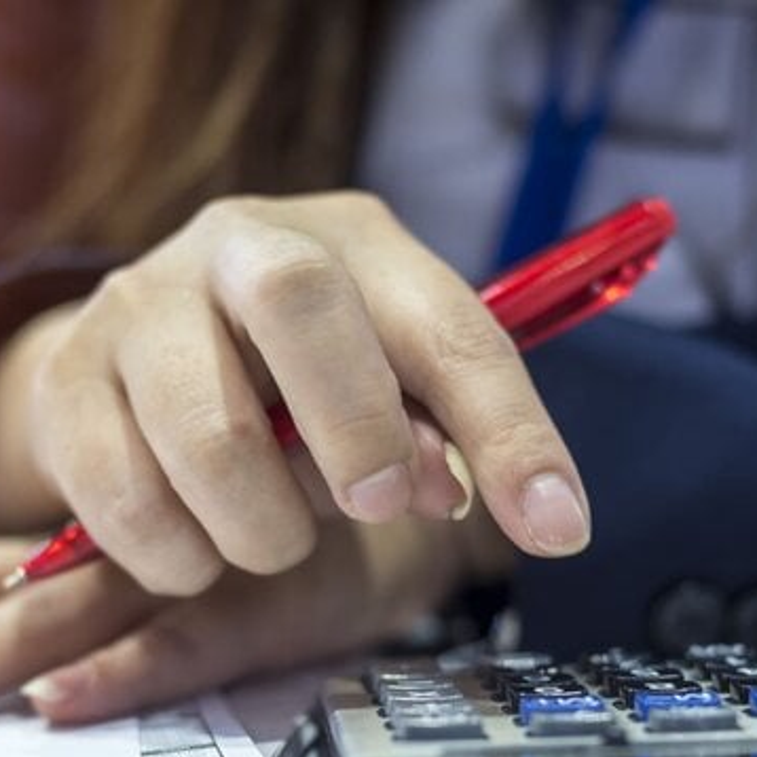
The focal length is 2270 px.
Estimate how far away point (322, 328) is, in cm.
40.7
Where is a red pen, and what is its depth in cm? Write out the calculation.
Pixel: (510, 301)
Edges: (9, 580), (669, 225)
Span in pixels = √((669 − 9)² + (580 − 225)²) = 749 px
Physical span ≈ 15.0 cm
Depth = focal length × physical span / span in pixels = 2270 × 15.0 / 749 = 45.5 cm
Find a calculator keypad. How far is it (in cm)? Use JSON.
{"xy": [669, 694], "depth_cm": 38.2}
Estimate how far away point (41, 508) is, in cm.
55.7
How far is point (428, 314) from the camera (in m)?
0.417
